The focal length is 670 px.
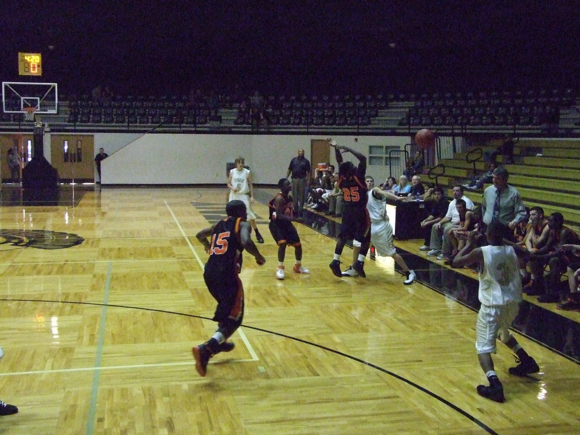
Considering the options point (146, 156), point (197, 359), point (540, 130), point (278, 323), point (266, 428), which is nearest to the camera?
point (266, 428)

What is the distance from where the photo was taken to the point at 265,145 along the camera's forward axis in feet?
89.9

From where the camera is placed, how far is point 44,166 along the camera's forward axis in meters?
24.3

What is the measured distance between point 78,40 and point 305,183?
642 inches

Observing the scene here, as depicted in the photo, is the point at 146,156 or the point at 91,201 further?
the point at 146,156

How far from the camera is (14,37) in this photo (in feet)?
94.5

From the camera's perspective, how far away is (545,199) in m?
13.5

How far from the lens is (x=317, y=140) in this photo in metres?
26.3

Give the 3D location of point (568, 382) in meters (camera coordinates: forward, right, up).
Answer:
(5.63, 2.35, -1.39)

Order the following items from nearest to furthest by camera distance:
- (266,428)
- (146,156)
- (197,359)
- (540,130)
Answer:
(266,428) < (197,359) < (540,130) < (146,156)

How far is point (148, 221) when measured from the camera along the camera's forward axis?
16172 millimetres

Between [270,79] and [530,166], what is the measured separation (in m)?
15.5

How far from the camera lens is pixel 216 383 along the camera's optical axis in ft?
18.2

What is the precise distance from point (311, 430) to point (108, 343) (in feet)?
8.99

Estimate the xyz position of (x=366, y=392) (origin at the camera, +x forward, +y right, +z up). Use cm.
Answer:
(538, 62, -141)

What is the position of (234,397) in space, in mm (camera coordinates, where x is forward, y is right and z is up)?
(5250, -439, -1414)

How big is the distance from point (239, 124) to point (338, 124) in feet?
14.9

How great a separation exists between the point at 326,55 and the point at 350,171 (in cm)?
1978

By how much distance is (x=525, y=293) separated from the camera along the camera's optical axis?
8.69m

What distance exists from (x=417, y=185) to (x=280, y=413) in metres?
9.57

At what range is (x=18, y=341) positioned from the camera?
6613 mm

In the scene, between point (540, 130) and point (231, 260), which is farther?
point (540, 130)
